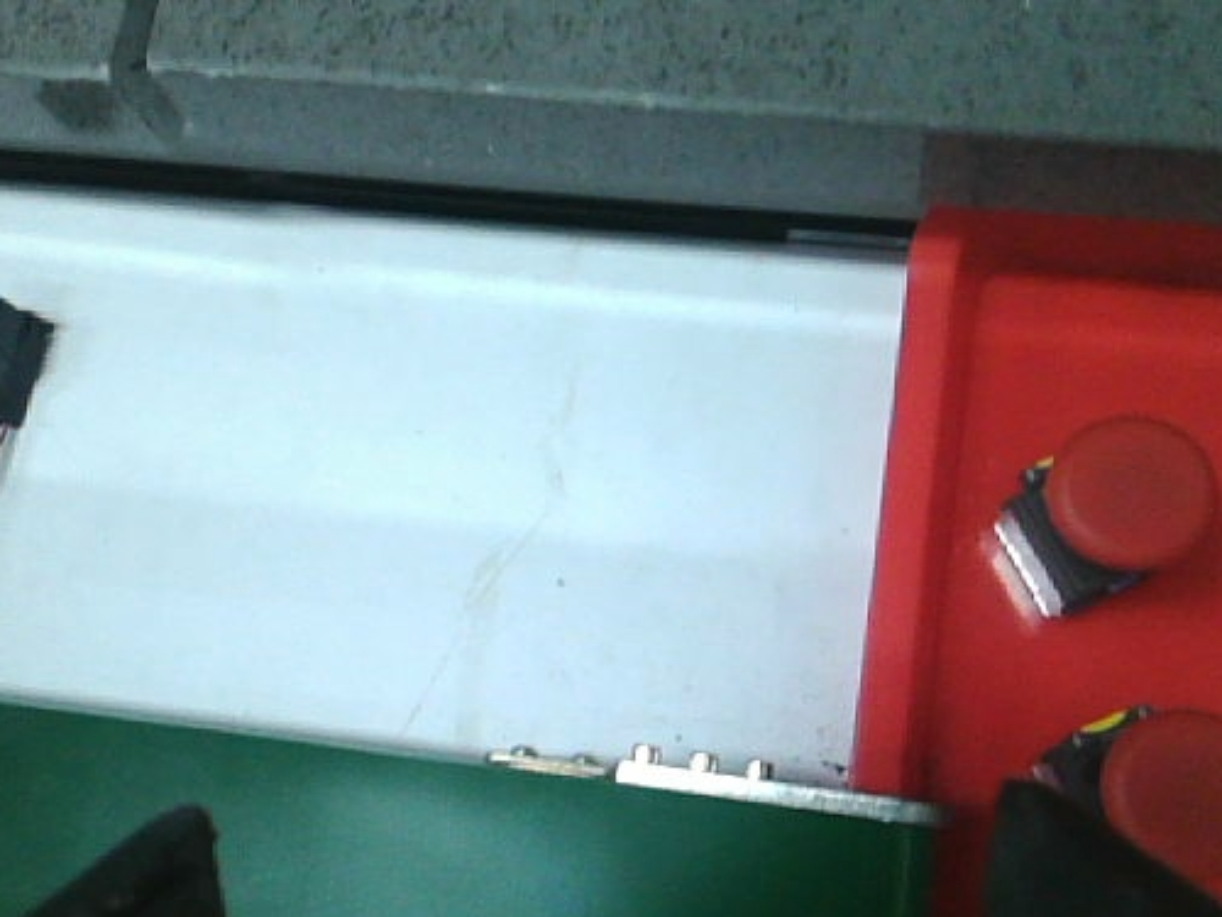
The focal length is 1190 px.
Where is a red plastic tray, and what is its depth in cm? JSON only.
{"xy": [1052, 324], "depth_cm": 36.1}
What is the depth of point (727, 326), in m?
0.377
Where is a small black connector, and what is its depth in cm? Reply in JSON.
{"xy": [8, 341], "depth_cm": 39.2}
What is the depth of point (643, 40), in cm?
29.7
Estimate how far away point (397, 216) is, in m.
0.400
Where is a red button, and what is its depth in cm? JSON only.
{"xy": [1132, 487], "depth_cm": 28.0}
